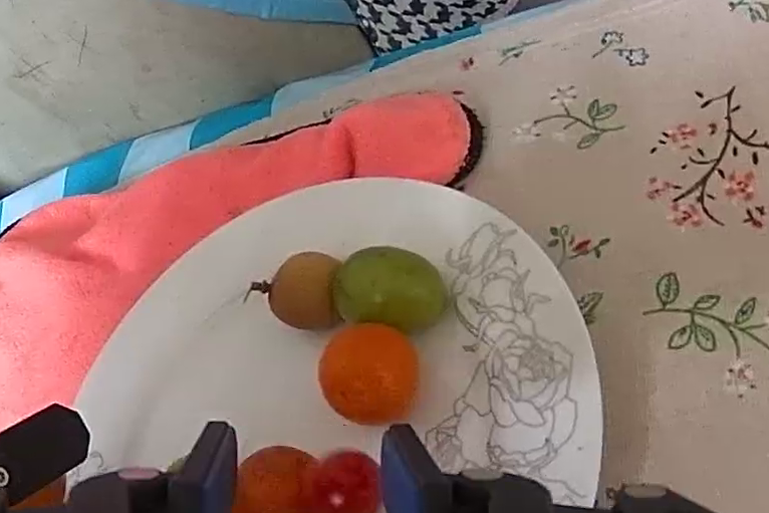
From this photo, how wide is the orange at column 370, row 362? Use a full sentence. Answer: To grasp the orange at column 370, row 362, the gripper must open about 2.9 cm.
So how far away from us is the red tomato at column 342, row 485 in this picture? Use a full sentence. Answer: The range from the camera to the red tomato at column 342, row 485 is 19.4 cm.
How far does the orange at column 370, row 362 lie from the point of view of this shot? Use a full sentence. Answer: The picture puts the orange at column 370, row 362 at a depth of 20.9 cm.
